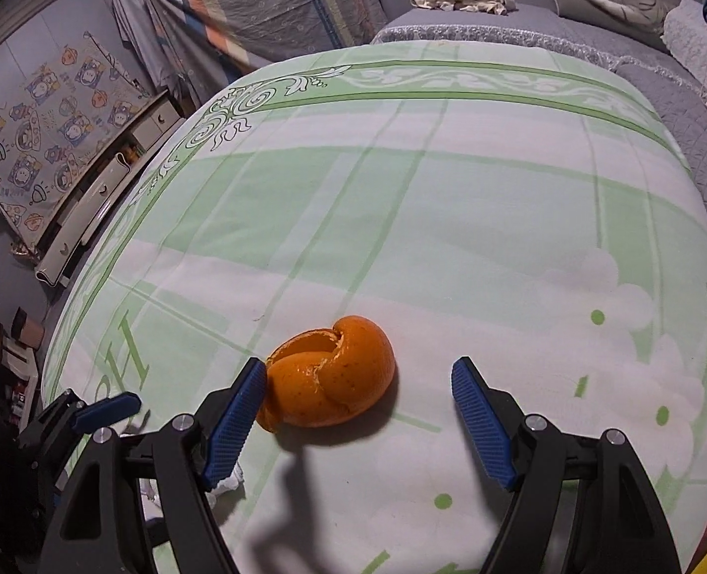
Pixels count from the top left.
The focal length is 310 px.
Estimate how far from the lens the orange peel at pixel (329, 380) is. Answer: 113 millimetres.
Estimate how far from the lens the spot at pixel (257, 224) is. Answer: 221 millimetres.
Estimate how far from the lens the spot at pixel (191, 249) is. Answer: 236 millimetres.
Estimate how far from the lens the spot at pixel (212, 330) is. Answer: 183 millimetres.
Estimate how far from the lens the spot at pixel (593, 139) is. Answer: 165 millimetres.
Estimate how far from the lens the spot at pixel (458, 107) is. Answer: 228 millimetres.
